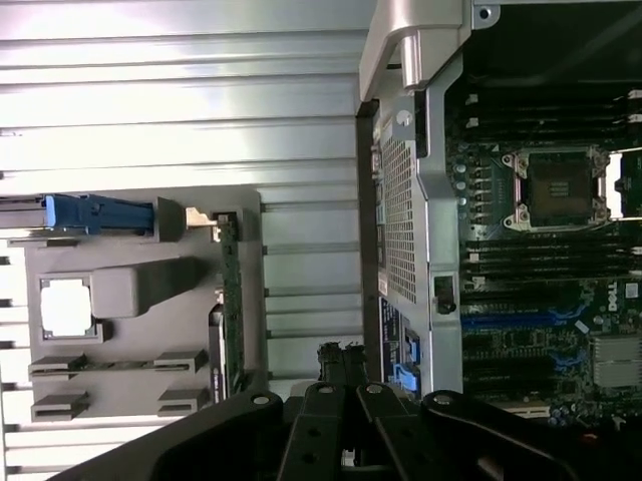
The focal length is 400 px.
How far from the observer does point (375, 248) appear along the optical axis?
0.35m

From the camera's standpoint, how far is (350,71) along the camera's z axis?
36.4 cm

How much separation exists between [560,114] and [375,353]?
0.890 ft

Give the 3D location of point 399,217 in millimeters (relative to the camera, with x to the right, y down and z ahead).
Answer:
(53, -18, 265)

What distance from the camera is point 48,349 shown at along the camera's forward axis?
1.185 ft

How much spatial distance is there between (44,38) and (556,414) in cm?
58.5

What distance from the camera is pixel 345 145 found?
367 millimetres

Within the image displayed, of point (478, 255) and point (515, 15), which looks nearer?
point (515, 15)

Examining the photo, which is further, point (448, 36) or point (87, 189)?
point (87, 189)

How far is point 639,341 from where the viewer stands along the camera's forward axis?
35.1 centimetres

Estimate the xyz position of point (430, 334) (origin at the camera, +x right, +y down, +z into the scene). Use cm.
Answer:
(5.8, 4.6, 20.6)

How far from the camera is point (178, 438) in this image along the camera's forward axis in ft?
0.28

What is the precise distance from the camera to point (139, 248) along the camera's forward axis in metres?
0.36

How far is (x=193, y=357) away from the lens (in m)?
0.35

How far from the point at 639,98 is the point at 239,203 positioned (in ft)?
1.18

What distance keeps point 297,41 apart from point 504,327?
12.73 inches

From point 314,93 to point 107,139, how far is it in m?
0.20

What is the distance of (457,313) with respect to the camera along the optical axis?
0.675ft

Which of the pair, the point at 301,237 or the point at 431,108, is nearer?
the point at 431,108

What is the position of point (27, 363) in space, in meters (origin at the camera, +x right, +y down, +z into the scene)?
(-0.279, 0.113, 0.372)

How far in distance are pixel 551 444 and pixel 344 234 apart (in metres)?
0.29
